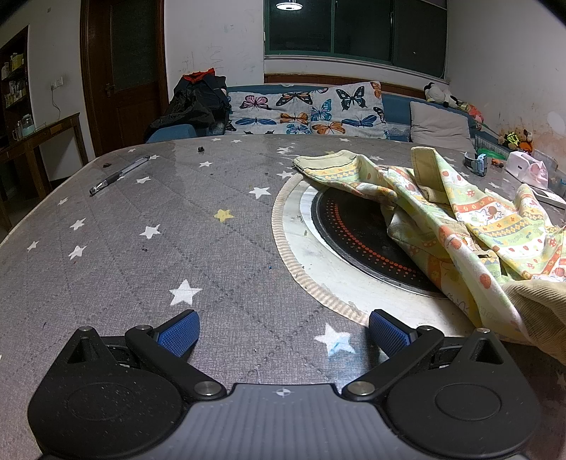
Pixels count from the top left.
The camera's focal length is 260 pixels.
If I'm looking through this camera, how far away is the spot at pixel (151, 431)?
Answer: 1.6 inches
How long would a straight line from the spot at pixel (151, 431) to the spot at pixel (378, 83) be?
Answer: 84.9 inches
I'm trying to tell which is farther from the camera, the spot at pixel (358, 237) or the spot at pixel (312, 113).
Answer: The spot at pixel (312, 113)
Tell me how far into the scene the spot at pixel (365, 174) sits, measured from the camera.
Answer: 12.2 inches
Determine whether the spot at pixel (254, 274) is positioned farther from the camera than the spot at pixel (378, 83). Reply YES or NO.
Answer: NO
